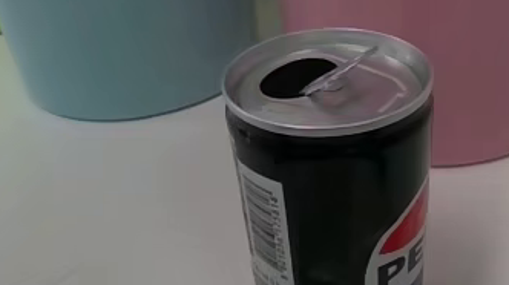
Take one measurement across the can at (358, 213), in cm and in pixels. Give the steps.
Actual size ≈ 4.8 cm
Edge pixels: (245, 222), (427, 208)
Size in the image = √((427 − 245)² + (222 − 208)²) = 183 px
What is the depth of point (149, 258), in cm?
24.6
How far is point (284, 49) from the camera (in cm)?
16.5
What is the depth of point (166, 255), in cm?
24.7
